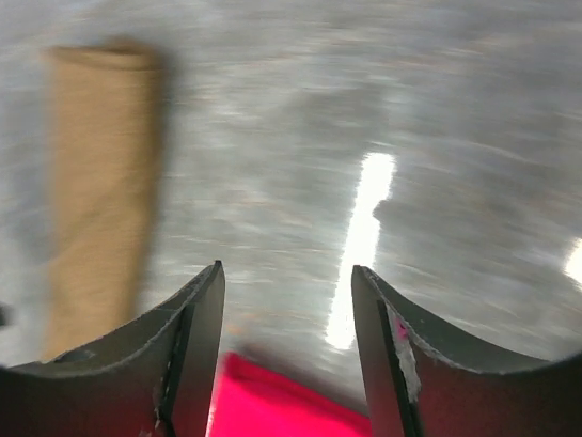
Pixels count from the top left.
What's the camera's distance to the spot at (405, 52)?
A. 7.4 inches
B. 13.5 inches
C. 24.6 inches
A. 7.4 inches
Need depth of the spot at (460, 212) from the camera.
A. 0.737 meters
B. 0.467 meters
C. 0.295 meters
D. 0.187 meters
D. 0.187 meters
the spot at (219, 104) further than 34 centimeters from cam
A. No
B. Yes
A. No
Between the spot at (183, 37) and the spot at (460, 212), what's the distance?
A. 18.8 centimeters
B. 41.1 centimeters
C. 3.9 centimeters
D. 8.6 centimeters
A. 18.8 centimeters
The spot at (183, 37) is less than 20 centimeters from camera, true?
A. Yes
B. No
B. No
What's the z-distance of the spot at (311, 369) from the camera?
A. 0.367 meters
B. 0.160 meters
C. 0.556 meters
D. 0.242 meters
D. 0.242 meters
